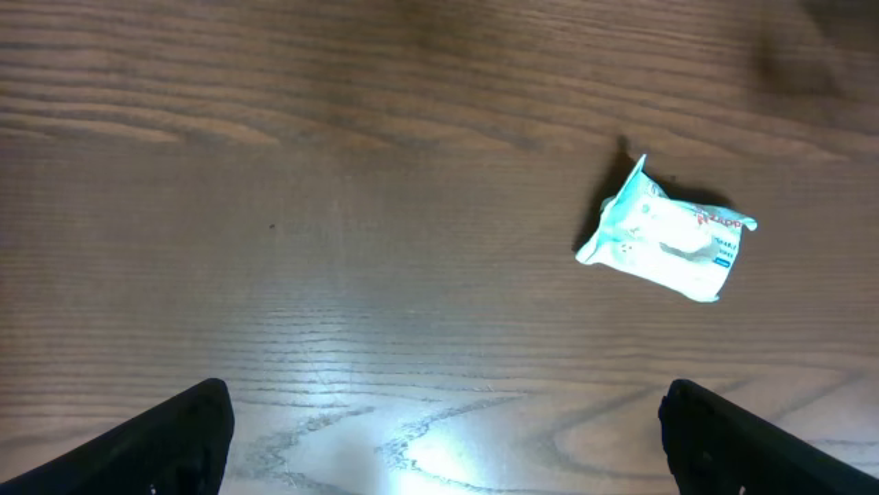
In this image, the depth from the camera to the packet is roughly 12 in.
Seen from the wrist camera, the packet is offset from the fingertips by 6 in right.
